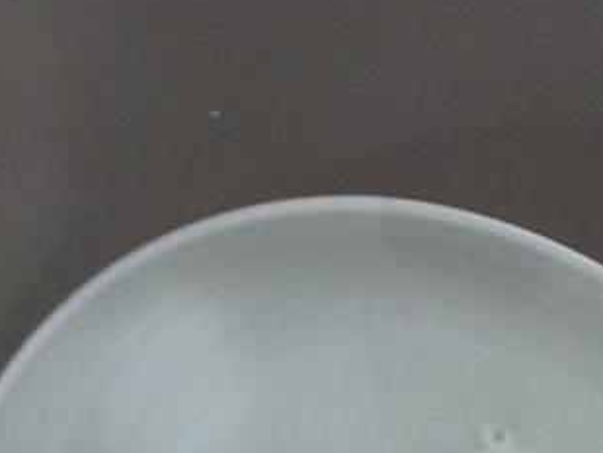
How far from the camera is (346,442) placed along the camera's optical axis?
237 mm

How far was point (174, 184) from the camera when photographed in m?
0.249

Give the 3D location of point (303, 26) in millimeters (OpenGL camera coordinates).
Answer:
(0, 52, -235)

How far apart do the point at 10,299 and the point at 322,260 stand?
9.4cm

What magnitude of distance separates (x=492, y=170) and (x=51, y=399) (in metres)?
0.129

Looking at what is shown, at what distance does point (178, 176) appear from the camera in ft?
0.817

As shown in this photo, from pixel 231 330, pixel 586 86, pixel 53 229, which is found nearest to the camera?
pixel 586 86

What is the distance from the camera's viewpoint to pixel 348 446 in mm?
237

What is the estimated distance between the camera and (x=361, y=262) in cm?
22.7

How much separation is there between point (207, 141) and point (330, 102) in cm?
3.5

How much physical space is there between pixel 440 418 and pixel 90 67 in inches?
5.19

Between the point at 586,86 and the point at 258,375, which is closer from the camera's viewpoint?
the point at 586,86

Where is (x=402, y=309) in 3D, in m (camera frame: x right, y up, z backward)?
(0.026, -0.021, -0.228)

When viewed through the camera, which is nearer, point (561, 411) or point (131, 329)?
point (561, 411)

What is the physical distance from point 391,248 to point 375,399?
1.55 inches

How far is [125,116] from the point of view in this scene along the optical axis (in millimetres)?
251

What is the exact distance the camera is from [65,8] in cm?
25.2

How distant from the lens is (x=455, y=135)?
227mm

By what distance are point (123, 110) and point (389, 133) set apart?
2.89 inches

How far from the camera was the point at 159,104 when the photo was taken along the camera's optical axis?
24.8cm

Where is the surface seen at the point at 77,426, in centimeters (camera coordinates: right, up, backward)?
(-5.8, -5.2, -25.1)

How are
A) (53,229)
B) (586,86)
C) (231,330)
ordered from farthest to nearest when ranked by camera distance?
(53,229), (231,330), (586,86)

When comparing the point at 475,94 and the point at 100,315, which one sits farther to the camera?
the point at 100,315
